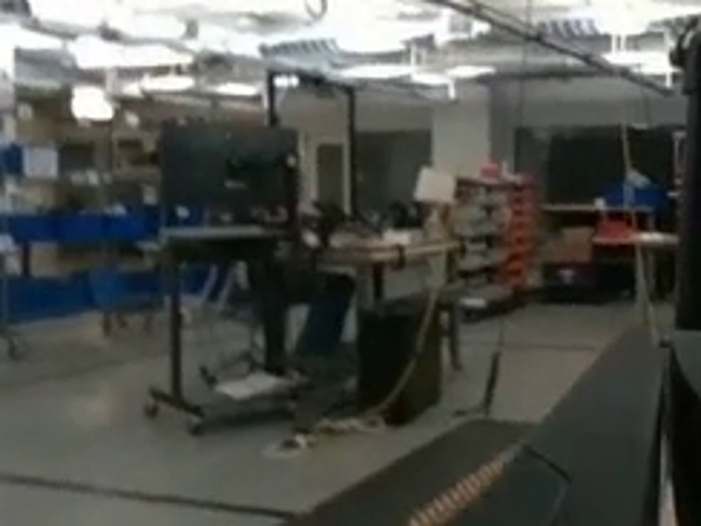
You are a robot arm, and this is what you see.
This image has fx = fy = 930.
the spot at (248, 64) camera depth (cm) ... 569
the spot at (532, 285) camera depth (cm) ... 549
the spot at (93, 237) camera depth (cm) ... 571
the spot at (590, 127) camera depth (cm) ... 538
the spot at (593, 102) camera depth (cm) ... 538
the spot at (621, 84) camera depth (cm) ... 534
